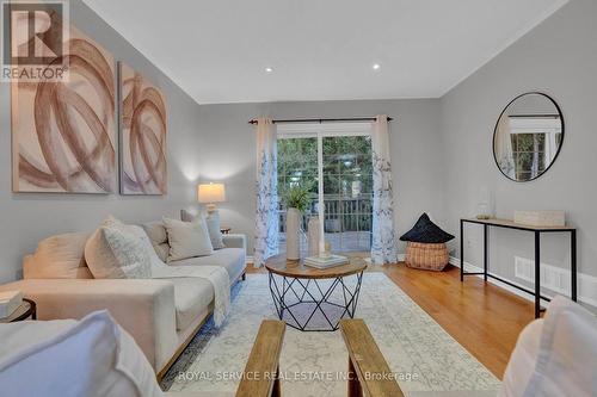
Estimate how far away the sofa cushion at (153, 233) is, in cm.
289.8
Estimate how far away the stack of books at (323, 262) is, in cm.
250.5
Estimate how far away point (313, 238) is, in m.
2.711
